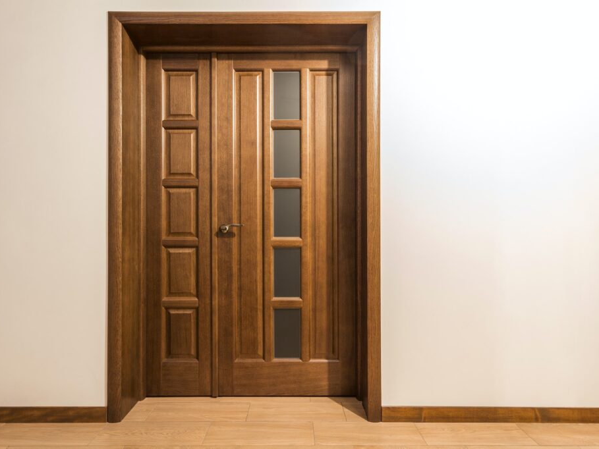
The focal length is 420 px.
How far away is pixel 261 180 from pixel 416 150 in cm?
84

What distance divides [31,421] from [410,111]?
239 centimetres

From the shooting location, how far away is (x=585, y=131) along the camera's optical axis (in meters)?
2.03

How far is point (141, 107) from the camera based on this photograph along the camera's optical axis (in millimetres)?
2275

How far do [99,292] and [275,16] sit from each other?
161cm

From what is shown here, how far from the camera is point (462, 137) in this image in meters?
2.04

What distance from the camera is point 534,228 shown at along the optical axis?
205 cm

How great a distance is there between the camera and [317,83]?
2301mm

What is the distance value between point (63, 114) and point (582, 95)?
8.35ft

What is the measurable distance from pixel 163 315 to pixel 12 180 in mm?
1008

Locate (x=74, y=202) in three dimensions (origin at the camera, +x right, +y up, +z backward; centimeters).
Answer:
(-111, 11, -205)

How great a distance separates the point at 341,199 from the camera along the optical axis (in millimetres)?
2299

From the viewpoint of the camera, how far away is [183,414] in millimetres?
2091

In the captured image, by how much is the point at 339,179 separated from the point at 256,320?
35.8 inches

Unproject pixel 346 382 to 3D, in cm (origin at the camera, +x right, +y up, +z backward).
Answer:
(26, -88, -231)

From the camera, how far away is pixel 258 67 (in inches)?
90.2

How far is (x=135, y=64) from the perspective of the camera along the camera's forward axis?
223 cm

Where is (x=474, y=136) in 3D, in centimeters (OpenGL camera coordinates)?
(86, 43, -204)
